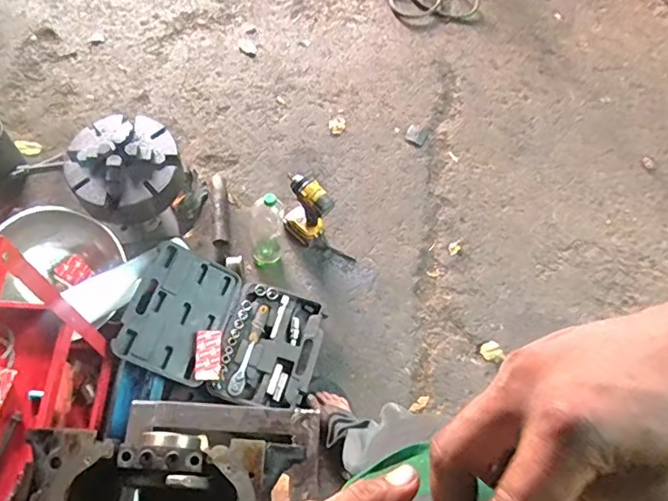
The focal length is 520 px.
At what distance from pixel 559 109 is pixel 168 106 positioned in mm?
1453

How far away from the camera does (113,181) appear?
1320 mm

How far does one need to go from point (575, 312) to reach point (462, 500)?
1.551 metres

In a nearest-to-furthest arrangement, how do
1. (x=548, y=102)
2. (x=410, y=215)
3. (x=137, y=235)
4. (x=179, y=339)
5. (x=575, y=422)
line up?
1. (x=575, y=422)
2. (x=179, y=339)
3. (x=137, y=235)
4. (x=410, y=215)
5. (x=548, y=102)

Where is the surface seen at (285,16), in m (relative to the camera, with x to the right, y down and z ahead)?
(-0.198, -0.956, 2.098)

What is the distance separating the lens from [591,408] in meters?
0.191

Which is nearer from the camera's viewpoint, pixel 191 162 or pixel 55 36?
pixel 191 162

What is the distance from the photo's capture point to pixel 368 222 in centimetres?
167.1

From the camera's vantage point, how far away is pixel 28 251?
4.529ft

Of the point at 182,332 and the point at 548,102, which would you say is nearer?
the point at 182,332

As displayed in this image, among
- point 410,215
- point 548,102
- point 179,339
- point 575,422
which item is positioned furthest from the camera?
point 548,102

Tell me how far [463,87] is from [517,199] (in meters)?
0.522

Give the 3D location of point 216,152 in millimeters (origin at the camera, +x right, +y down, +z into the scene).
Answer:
(-400, -332, 1722)

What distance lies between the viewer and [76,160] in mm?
1357

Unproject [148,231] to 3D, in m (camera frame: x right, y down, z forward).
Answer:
(-0.559, -0.057, 1.520)

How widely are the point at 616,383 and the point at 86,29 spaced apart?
2.218 m

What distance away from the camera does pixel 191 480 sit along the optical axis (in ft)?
2.238

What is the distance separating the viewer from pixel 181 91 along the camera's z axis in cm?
183.6

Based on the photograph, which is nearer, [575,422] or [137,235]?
[575,422]

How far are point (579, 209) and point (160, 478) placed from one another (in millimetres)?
1623

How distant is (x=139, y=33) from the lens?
1.960 metres

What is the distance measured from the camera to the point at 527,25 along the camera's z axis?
2.285m

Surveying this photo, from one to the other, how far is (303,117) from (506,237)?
0.807 meters
